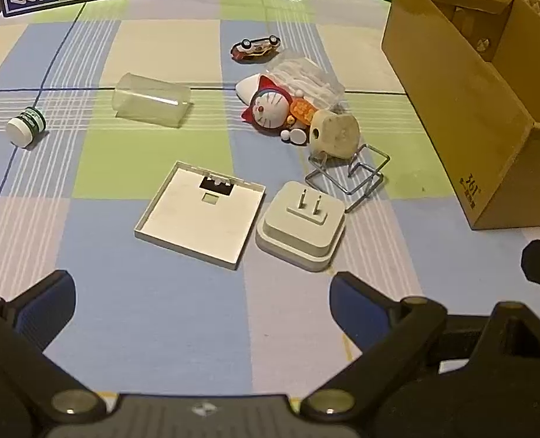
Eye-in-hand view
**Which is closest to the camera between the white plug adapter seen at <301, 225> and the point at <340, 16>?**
white plug adapter seen at <301, 225>

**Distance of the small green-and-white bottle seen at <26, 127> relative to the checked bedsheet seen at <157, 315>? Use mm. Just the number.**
230

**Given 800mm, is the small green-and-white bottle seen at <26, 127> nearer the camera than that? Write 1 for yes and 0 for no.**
1

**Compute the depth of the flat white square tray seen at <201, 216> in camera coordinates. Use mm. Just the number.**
362

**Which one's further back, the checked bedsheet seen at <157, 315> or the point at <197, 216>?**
point at <197, 216>

